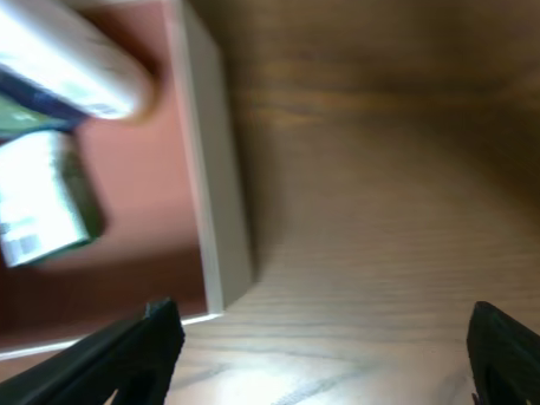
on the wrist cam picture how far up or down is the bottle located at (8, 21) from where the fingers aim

up by 7.0 centimetres

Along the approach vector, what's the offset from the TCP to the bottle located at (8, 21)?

9.9 centimetres

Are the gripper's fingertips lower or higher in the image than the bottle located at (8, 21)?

lower

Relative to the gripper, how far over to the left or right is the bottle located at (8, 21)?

left by 12.9 centimetres

